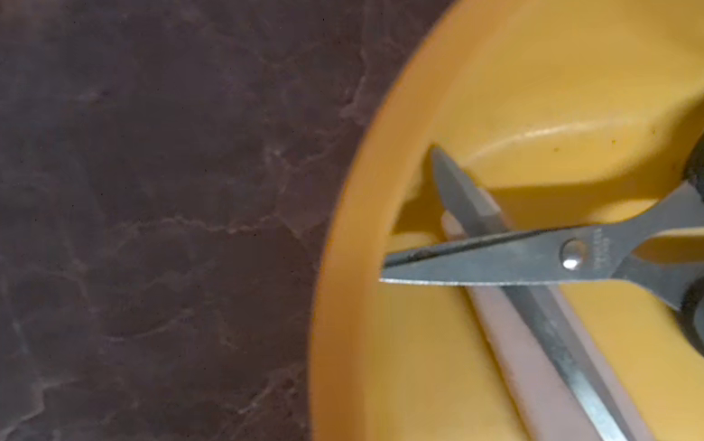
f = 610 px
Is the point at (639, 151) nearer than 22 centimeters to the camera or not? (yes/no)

yes

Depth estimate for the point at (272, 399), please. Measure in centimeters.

12.6 centimeters

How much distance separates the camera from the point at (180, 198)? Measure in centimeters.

12.5 centimeters

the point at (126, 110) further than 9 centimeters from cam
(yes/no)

yes

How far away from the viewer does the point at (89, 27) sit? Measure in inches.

4.8 inches

